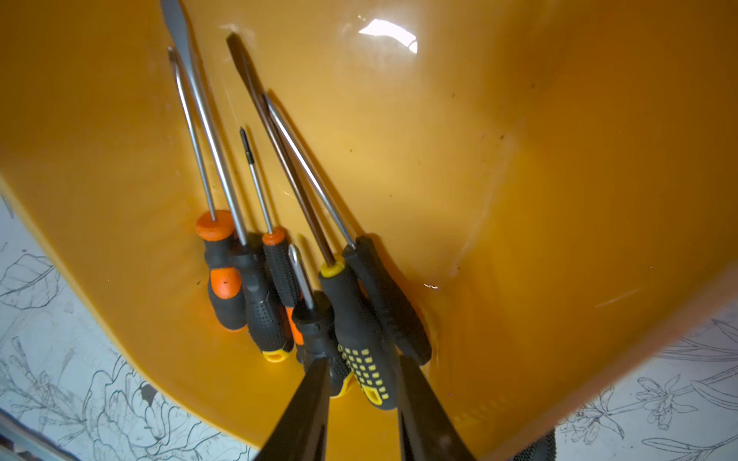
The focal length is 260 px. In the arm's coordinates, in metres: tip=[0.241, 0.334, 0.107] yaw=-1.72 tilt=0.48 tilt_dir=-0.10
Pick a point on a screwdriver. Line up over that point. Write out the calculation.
Screwdriver: at (313, 317)
Spot straight below the gripper: (366, 332)
Gap right in the picture ≈ -0.029 m
Gap up in the picture ≈ 0.005 m
Picture right, in the arm's axes = (cos(yaw), sin(yaw)) = (cos(-1.72), sin(-1.72)) = (-0.149, -0.989)
Picture up, in the arm's axes = (-sin(yaw), cos(yaw)) = (0.989, -0.149)
Move = gap right × picture right + gap up × picture up = -0.029 × (-0.149, -0.989) + 0.005 × (0.989, -0.149) = (0.009, 0.028) m
New position = tip + move = (0.241, 0.334) + (0.009, 0.028) = (0.250, 0.362) m
Length of the move = √(0.009² + 0.028²) = 0.029 m
Lined up before moving (within 0.02 m)? 0.029 ≥ 0.02, so no
